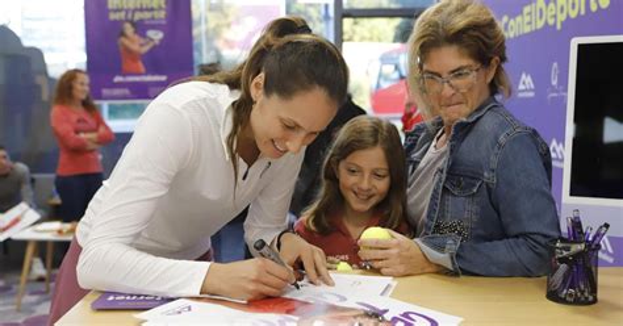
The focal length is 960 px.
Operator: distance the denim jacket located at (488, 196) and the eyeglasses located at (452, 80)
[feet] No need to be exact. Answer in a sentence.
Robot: distance from the denim jacket located at (488, 196) to the eyeglasses located at (452, 80) is roughly 1 foot
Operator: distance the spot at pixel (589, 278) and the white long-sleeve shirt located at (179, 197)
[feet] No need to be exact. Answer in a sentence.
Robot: distance from the spot at pixel (589, 278) to the white long-sleeve shirt located at (179, 197) is roughly 3 feet
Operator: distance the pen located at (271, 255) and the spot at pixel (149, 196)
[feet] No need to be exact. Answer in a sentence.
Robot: distance from the pen located at (271, 255) to the spot at pixel (149, 196) is roughly 1 foot
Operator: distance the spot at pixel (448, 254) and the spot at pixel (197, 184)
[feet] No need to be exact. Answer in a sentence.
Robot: distance from the spot at pixel (448, 254) to the spot at pixel (197, 184) is roughly 2 feet
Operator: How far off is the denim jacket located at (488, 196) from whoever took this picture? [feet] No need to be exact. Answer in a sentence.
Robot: The denim jacket located at (488, 196) appears at a camera distance of 7 feet.
